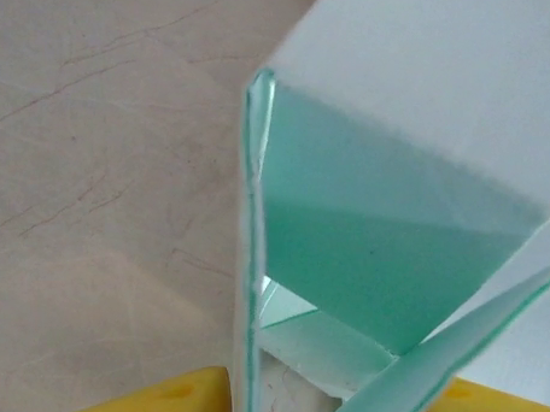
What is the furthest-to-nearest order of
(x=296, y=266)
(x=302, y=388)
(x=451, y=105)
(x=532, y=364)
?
(x=532, y=364), (x=302, y=388), (x=296, y=266), (x=451, y=105)

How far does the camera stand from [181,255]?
15.0cm

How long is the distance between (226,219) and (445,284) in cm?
10.1

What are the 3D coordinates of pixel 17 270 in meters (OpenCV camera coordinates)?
(-0.069, 0.017, 0.132)

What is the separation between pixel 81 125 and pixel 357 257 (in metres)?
0.111

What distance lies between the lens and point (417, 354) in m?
0.085

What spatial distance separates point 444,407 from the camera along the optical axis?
7.0 centimetres

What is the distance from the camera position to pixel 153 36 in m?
0.167

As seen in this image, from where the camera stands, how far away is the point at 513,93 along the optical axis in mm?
59

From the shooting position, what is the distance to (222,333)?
0.485ft

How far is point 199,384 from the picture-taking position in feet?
0.268

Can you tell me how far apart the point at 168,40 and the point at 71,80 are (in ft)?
0.118

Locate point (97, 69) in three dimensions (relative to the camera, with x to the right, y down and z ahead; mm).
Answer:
(-57, -44, 156)

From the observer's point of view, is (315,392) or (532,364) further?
(532,364)

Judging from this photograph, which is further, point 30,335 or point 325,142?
point 30,335

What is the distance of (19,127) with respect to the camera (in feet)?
0.468

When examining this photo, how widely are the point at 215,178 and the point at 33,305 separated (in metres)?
0.065

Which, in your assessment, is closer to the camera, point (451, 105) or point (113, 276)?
point (451, 105)

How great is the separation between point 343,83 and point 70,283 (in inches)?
4.28

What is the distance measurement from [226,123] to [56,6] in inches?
2.53

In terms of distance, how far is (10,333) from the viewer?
127 mm

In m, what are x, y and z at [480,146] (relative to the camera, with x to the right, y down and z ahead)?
(0.024, -0.007, 0.054)

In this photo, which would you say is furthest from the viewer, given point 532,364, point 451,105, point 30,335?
point 532,364
